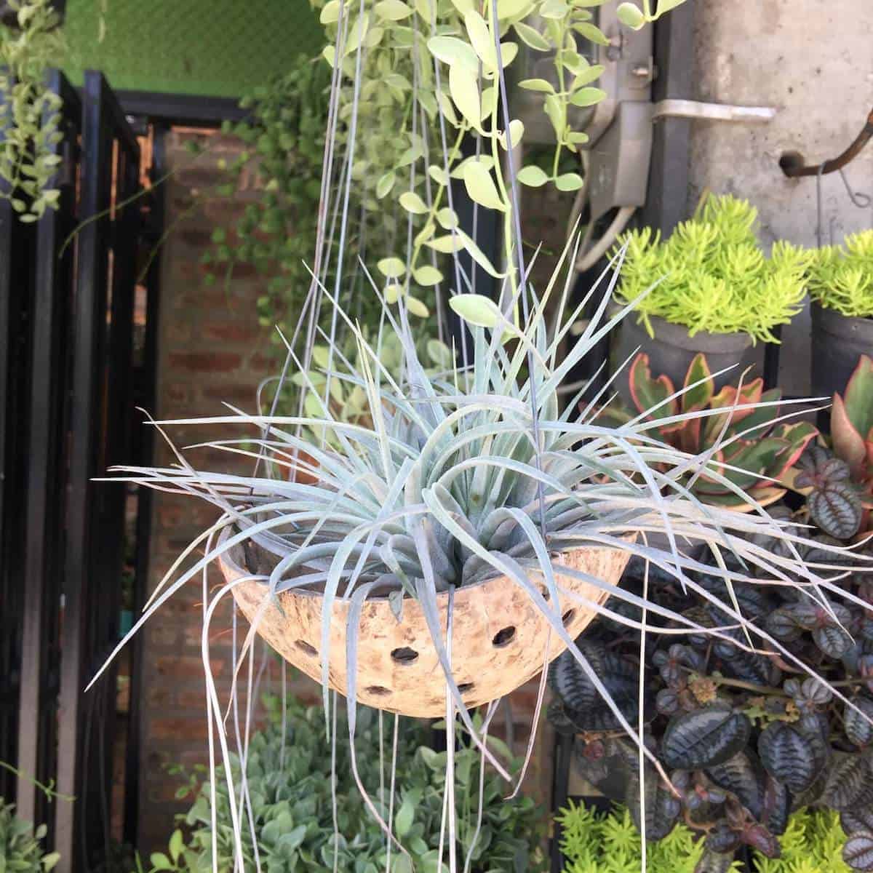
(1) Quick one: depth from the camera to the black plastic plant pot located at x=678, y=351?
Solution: roughly 1.07 metres
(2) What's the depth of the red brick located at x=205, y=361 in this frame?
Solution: roughly 2.33 metres
